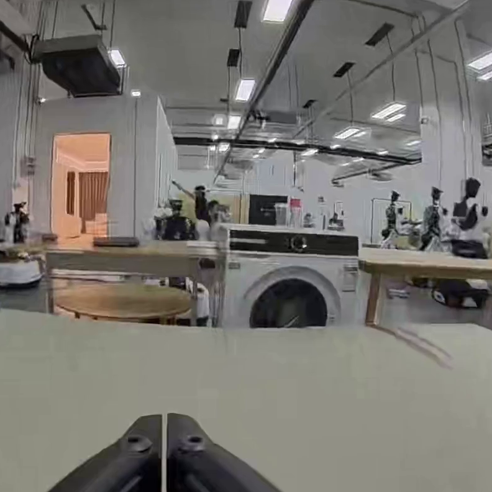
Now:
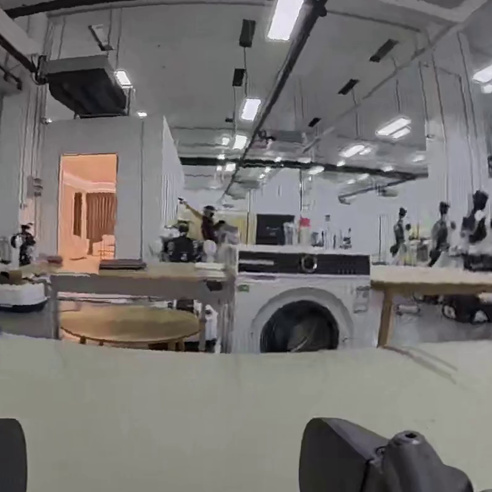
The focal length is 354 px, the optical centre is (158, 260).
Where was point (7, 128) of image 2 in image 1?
[1, 108]
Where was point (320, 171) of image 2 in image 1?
[314, 153]
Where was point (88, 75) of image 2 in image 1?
[82, 55]
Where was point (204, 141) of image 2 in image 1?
[198, 121]
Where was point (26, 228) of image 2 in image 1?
[19, 207]
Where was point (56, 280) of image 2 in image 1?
[50, 258]
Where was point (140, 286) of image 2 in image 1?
[133, 263]
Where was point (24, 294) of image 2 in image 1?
[18, 272]
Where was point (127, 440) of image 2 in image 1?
[124, 407]
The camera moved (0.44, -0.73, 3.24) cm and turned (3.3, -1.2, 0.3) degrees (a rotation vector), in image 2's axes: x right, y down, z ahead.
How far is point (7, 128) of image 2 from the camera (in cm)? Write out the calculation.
Same point in image 1: (1, 108)
Lens distortion: too large to triangulate
Depth ≈ 580.9 cm
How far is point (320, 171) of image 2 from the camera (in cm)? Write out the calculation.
Same point in image 1: (314, 153)
Lens distortion: too large to triangulate
Depth ≈ 761.2 cm
